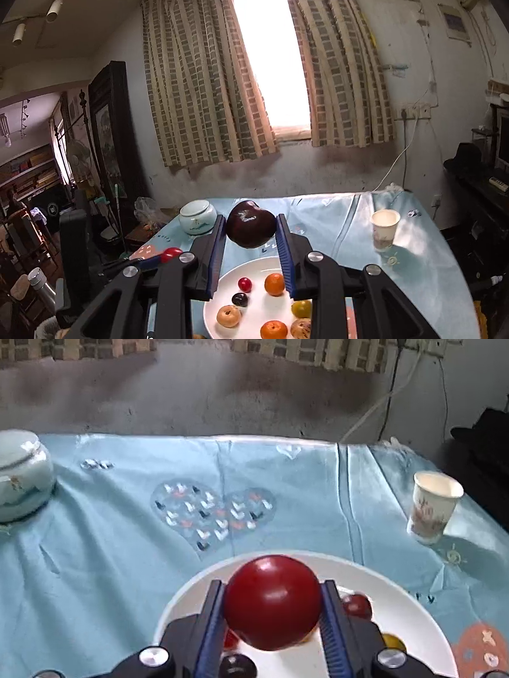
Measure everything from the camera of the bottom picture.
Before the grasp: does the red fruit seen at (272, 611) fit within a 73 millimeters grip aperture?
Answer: Yes
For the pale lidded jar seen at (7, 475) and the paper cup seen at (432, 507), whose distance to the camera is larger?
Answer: The paper cup
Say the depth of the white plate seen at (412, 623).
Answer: 32.1 centimeters
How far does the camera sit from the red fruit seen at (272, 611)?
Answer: 10.2 centimeters
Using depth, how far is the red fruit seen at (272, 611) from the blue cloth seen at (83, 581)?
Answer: 30.1 centimeters
